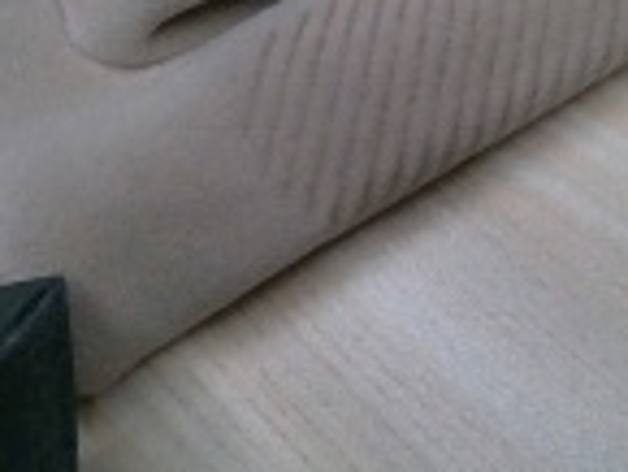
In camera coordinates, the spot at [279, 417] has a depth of 10.5 cm.
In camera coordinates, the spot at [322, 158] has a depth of 11.4 cm.
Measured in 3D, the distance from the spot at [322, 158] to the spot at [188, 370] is 3.0 cm.
